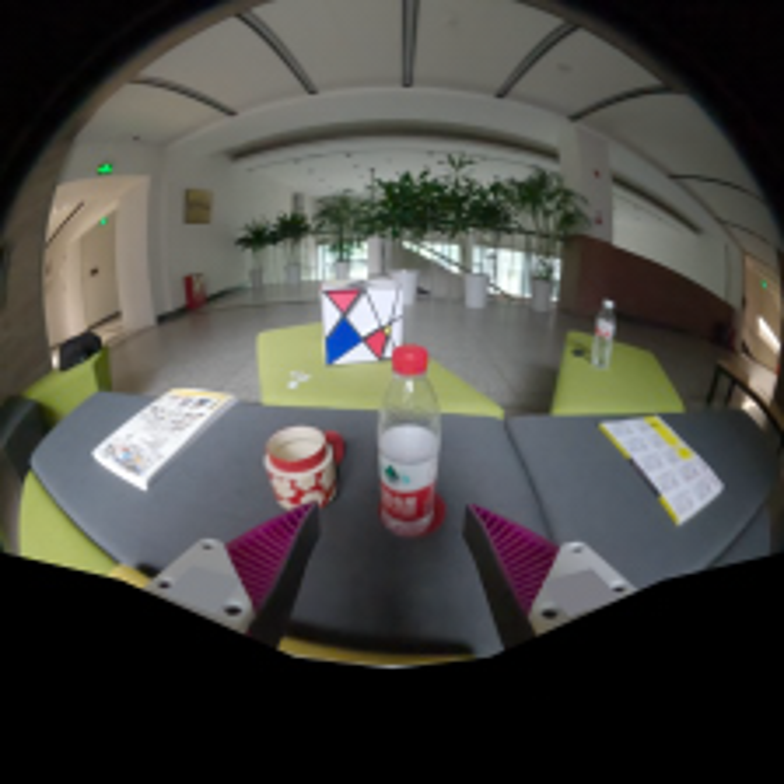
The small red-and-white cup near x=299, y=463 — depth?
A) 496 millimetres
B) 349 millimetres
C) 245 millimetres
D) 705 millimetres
B
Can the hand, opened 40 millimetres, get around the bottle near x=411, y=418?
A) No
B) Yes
A
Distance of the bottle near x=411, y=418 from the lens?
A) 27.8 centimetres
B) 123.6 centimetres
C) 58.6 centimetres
A
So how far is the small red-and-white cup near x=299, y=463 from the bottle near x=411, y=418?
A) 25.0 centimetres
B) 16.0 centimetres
B
